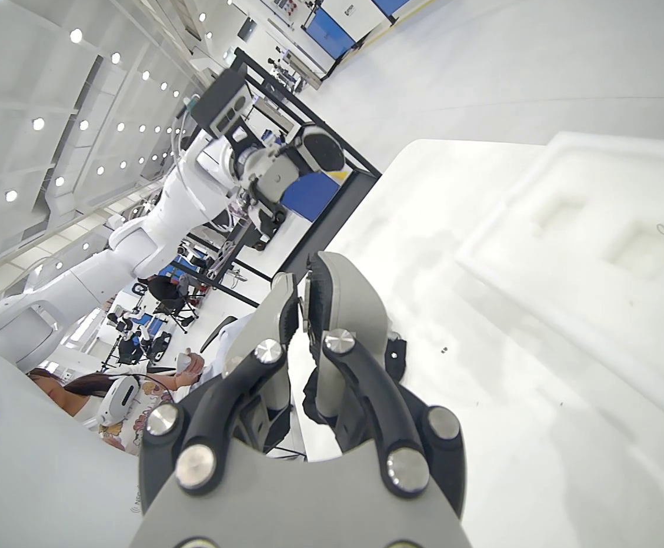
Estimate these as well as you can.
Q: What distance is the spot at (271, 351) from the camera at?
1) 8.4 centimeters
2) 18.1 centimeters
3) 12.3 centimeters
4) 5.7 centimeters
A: 1) 8.4 centimeters
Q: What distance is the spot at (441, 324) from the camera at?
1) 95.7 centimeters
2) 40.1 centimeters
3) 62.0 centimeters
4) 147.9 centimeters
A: 2) 40.1 centimeters
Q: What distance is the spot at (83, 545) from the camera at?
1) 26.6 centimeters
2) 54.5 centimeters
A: 1) 26.6 centimeters
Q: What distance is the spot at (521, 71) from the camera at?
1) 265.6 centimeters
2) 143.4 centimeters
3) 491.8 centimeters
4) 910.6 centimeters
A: 2) 143.4 centimeters
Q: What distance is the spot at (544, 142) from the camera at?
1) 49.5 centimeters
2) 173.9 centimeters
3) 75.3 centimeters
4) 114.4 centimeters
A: 4) 114.4 centimeters
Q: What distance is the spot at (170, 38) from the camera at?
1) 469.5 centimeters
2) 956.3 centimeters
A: 1) 469.5 centimeters
